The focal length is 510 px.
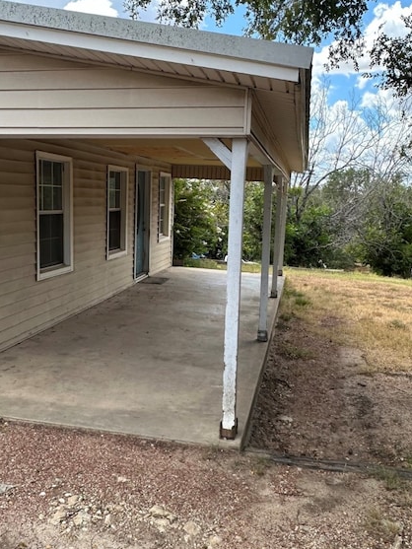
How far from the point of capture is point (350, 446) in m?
3.92

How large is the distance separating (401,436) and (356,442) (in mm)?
438

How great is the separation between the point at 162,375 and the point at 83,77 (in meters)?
2.77

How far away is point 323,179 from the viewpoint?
21.7 metres

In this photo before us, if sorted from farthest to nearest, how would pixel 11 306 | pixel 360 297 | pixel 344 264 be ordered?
pixel 344 264 → pixel 360 297 → pixel 11 306

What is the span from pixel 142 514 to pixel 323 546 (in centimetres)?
94

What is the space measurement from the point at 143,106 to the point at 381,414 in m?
3.33

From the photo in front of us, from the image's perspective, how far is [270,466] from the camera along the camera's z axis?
3.36 meters

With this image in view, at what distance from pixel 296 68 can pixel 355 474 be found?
2.55 metres

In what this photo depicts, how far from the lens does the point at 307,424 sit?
4.34 m

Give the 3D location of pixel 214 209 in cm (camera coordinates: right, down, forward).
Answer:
(26, -208, 1612)

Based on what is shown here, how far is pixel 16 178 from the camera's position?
5.30 metres

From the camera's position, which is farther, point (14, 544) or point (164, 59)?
point (164, 59)

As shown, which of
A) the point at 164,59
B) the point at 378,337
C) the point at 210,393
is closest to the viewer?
the point at 164,59

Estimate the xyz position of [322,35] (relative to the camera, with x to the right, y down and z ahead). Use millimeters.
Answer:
(1352, -2769, 5877)

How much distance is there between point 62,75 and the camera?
11.4 feet

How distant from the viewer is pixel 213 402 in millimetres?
4286

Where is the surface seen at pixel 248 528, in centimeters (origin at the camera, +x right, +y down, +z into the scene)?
(22, 132, 269)

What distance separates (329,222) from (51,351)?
61.5 feet

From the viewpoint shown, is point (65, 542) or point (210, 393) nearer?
point (65, 542)

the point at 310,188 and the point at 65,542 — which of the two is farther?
the point at 310,188

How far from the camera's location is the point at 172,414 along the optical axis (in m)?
3.98

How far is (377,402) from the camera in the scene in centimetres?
492
